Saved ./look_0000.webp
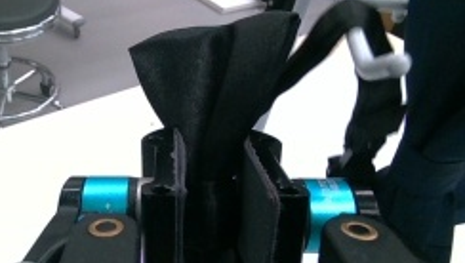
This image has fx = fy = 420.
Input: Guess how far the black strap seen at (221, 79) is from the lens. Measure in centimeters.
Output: From the lens, the black strap seen at (221, 79) is about 9.4 cm away.
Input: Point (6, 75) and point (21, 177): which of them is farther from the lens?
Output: Of the two, point (6, 75) and point (21, 177), the farther is point (6, 75).
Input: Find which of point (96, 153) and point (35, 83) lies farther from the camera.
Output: Seen from the camera, of point (96, 153) and point (35, 83) the further one is point (35, 83).
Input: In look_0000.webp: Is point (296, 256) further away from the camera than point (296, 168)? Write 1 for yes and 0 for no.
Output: 0
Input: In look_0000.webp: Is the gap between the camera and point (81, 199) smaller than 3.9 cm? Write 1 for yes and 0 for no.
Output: 0
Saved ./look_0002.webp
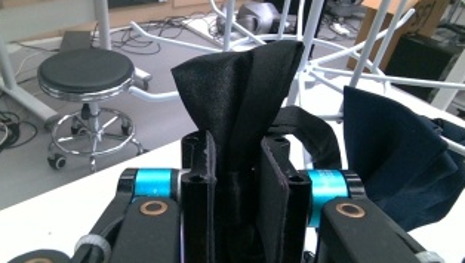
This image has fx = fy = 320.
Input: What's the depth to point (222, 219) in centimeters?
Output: Point (222, 219) sits 9.2 cm from the camera.
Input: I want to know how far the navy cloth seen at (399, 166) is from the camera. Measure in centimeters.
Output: The navy cloth seen at (399, 166) sits 14.5 cm from the camera.
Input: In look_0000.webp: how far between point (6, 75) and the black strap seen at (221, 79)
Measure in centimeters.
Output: Taking depth into account, point (6, 75) and the black strap seen at (221, 79) are 116.1 cm apart.
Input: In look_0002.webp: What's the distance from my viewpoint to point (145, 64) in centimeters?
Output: Measured from the camera, point (145, 64) is 206.2 cm away.
